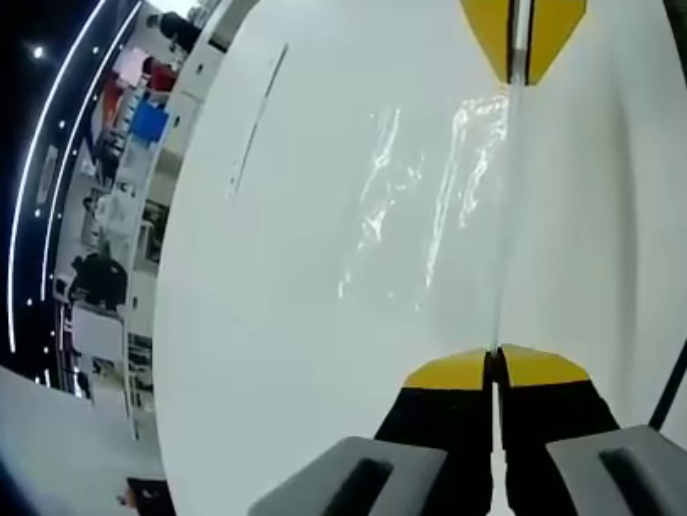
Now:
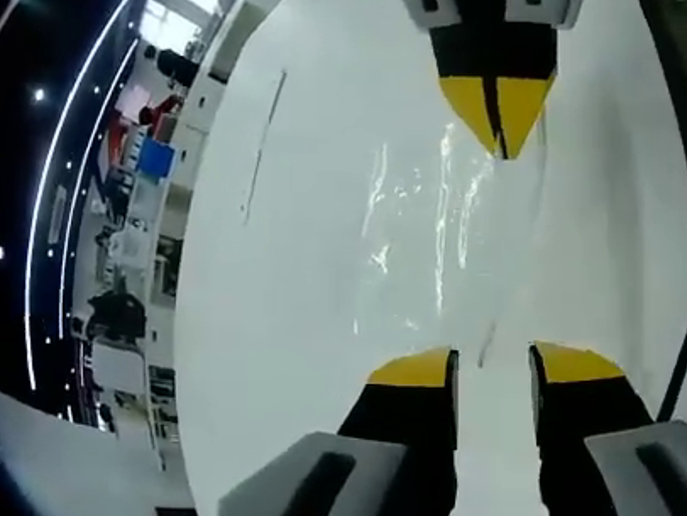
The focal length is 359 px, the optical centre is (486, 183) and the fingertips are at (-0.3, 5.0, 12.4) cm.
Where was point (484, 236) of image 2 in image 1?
[488, 211]
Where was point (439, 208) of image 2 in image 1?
[442, 189]
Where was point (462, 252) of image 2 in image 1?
[463, 225]
